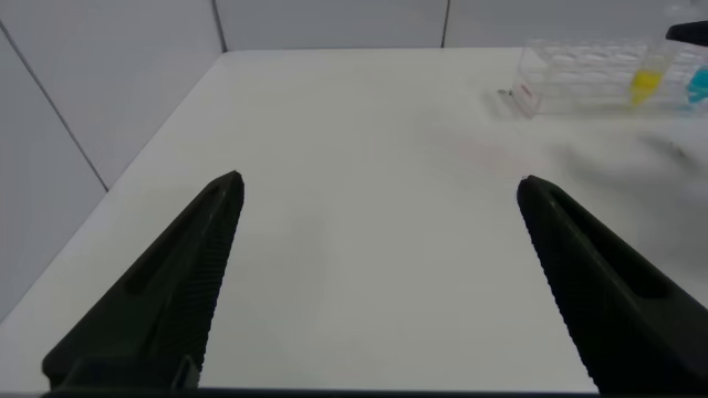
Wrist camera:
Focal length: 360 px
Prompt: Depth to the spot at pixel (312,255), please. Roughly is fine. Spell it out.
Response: Thirty centimetres.

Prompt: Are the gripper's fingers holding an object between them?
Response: No, the space between the fingers is empty.

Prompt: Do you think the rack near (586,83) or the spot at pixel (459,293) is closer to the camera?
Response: The spot at pixel (459,293).

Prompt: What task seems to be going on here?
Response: It looks like tubes of coloured liquid are being handled or sorted at a rack.

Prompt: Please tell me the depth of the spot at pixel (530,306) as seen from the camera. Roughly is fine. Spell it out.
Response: Twenty-six centimetres.

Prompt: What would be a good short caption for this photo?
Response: Open black gripper over a white table, near a clear rack

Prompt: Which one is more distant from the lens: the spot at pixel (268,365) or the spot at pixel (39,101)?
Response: The spot at pixel (39,101).

